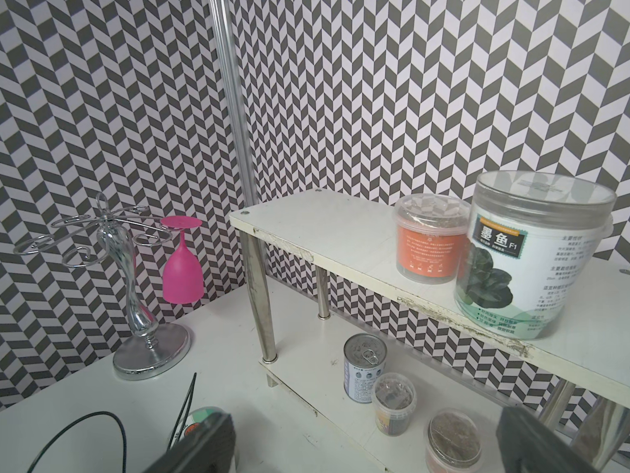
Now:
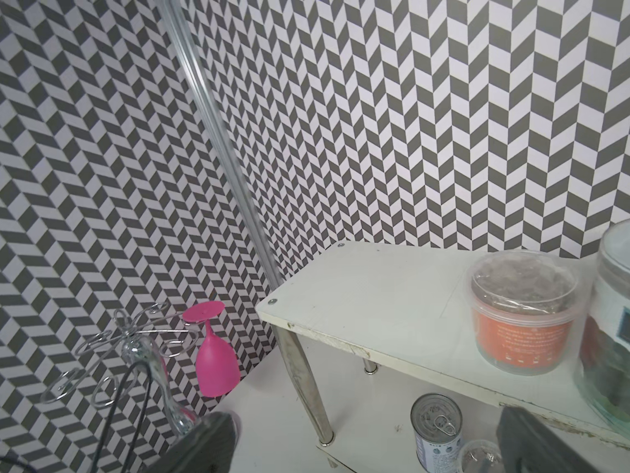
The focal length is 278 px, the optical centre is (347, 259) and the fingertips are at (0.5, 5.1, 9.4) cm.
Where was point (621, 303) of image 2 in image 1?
[477, 212]
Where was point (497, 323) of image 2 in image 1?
[406, 232]
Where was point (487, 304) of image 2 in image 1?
[403, 217]
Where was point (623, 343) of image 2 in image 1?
[473, 241]
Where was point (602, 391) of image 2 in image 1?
[462, 285]
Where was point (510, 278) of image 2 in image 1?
[423, 205]
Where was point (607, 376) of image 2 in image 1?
[465, 272]
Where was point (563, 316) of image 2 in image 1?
[450, 229]
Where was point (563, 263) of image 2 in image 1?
[457, 201]
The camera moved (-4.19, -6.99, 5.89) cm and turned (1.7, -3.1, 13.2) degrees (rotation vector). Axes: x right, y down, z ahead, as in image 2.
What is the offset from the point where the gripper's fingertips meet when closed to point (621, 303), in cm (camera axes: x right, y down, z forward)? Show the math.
Same point in image 1: (477, 212)
Lens distortion: small
Corrected for the turn = (477, 212) rotated by (-1.7, 3.1, -13.2) degrees = (481, 189)
Shift in x = 481 - 621 = -140 px
Pixels from centre = 481 - 347 = 134 px
Depth = (focal length * move right - pixels from centre * move ahead) / shift = (278 * (-4.19) - 134 * 5.89) / (-140) = (-1164.82 - 789.26) / (-140) = -1954.08 / (-140) = 14.0 cm
Right of the camera ≈ 13.8 cm
Down from the camera ≈ 2.0 cm
Offset = (right, down, depth) - fingertips = (13.8, 2.0, 14.0) - (0.5, 5.1, 9.4) = (13.3, -3.1, 4.6) cm
Between the fingers? no
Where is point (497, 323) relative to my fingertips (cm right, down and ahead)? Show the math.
Same point in image 1: (406, 232)
Lens distortion: small, but non-square pixels can throw off triangulation
Estimated depth ≈ 19.6 cm
Right of the camera ≈ 10.5 cm
Down from the camera ≈ 4.2 cm
Offset = (right, down, depth) - fingertips = (10.5, 4.2, 19.6) - (0.5, 5.1, 9.4) = (10.0, -0.9, 10.2) cm
Between the fingers? no
